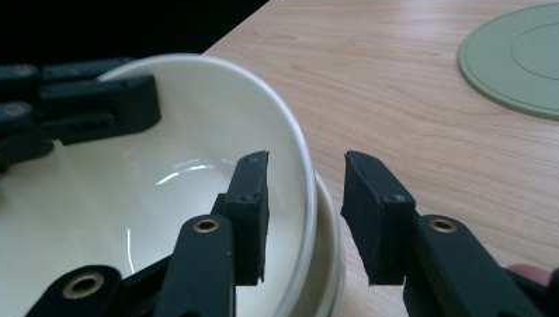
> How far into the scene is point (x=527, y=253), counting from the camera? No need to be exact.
17 cm
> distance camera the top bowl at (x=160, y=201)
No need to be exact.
16 cm
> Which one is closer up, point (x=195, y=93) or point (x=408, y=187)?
point (x=195, y=93)
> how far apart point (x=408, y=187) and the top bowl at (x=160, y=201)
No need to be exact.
16 cm
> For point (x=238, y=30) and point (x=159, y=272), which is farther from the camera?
point (x=238, y=30)
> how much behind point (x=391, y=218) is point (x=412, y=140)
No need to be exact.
17 cm
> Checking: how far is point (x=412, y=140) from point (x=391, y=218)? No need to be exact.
18 cm
